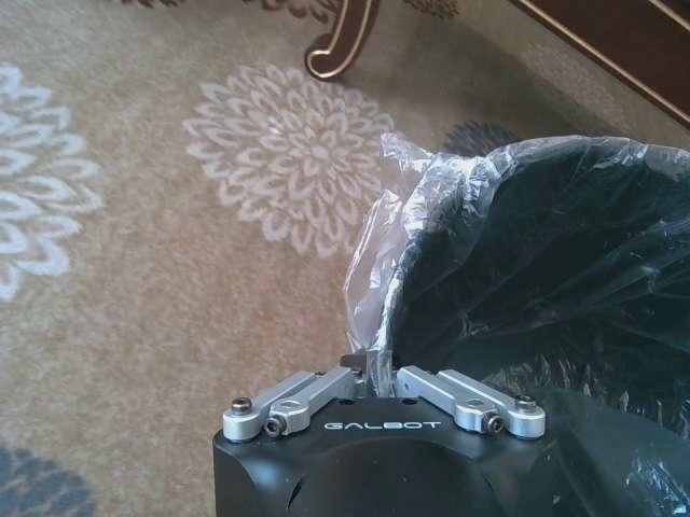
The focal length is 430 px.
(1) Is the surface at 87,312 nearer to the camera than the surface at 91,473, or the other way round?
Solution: surface at 91,473
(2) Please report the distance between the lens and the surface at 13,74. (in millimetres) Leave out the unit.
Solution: 590
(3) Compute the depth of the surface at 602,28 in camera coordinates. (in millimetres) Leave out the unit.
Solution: 657
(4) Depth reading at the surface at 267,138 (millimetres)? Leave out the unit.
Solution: 732
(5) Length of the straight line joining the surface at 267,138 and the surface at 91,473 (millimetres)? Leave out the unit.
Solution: 542
